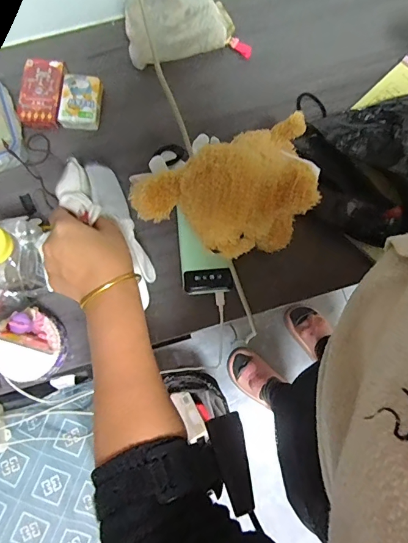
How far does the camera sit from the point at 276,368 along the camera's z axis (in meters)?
1.302

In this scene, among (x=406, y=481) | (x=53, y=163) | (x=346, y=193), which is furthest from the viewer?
(x=53, y=163)

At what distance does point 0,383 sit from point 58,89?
16.95 inches

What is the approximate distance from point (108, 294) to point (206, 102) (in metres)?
0.400

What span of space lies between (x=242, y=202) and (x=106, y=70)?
1.345 ft

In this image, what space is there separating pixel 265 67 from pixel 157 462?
23.09 inches

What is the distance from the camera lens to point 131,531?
0.252 metres

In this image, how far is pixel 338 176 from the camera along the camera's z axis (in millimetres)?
547

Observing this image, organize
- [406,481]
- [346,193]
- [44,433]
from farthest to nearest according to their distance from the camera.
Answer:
[44,433]
[346,193]
[406,481]

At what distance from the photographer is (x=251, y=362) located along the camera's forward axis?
126.7 centimetres

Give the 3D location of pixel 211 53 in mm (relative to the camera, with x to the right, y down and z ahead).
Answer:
(12, -343, 626)

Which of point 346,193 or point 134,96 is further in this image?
point 134,96

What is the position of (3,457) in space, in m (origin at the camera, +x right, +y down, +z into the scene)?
(-0.385, 0.358, 0.768)

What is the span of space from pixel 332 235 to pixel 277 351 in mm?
831

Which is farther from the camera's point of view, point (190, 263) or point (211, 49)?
point (211, 49)

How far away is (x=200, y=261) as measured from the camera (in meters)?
0.540

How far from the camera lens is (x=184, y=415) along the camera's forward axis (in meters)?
1.140

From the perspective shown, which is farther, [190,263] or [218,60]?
[218,60]

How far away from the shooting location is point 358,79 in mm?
630

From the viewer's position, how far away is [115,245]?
1.248ft

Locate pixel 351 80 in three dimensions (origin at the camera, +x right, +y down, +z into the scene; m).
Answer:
(0.233, -0.302, 0.629)

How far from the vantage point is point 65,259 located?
14.56 inches

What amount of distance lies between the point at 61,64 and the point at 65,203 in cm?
31.4
